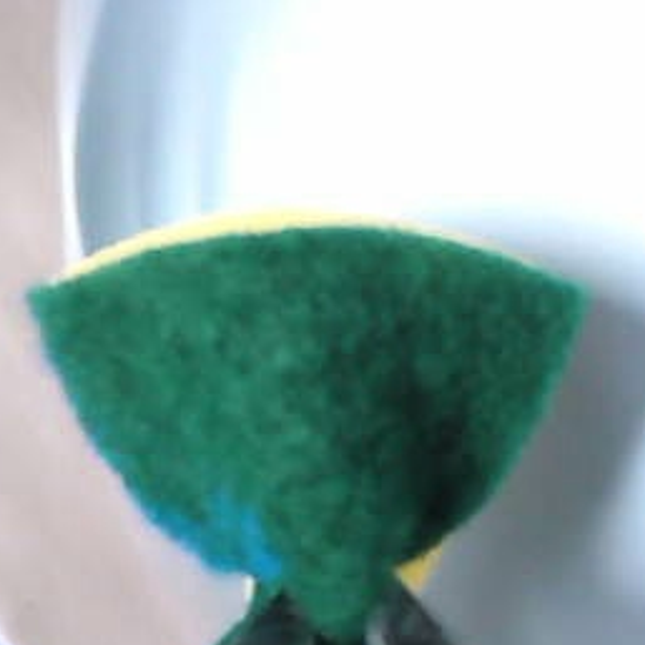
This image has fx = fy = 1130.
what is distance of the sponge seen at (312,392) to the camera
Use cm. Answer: I'd estimate 13 cm.
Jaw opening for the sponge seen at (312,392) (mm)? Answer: 55 mm, roughly.
